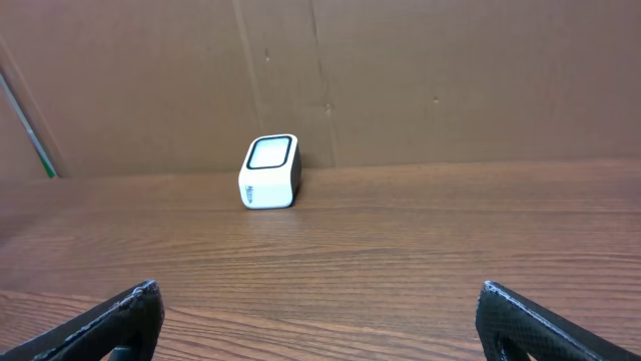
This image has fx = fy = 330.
Looking at the cardboard wall at (x=451, y=70) and the spot at (x=541, y=237), what sits nearer the lens is the spot at (x=541, y=237).
The segment joining the cardboard wall at (x=451, y=70) and the spot at (x=541, y=237) has a length of 29.6 cm.
The image puts the spot at (x=442, y=239) at a depth of 40.7 cm.
